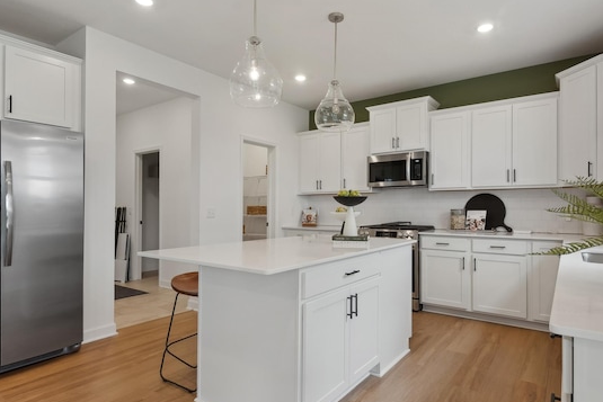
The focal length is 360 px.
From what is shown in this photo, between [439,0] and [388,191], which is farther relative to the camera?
[388,191]

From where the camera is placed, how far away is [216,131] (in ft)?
14.2

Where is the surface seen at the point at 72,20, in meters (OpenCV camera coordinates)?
(-1.93, -1.53, 3.17)

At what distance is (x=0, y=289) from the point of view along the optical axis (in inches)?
101

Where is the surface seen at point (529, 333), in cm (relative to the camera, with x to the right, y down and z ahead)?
(216, 126, 325)

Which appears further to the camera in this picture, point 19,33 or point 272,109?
point 272,109

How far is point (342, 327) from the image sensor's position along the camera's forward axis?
2037 millimetres

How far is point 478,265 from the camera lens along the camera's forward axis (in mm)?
3574

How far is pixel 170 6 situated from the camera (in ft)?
9.56

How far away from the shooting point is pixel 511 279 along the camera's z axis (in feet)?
11.1

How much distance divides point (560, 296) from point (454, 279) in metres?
2.79

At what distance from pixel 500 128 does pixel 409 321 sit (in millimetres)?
2340

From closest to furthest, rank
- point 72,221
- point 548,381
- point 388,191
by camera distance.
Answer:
1. point 548,381
2. point 72,221
3. point 388,191

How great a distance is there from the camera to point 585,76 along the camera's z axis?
3.10m

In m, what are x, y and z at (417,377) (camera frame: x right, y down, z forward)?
(0.81, 1.23, 2.43)

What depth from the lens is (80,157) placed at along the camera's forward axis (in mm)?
2960

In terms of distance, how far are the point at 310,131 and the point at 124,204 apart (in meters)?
3.32

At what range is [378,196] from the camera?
502 centimetres

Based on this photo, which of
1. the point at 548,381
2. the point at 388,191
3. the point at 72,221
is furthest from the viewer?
the point at 388,191

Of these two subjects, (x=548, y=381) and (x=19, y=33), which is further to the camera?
(x=19, y=33)

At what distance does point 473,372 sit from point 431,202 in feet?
7.89

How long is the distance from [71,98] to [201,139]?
50.5 inches

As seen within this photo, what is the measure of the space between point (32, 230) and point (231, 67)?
8.25ft
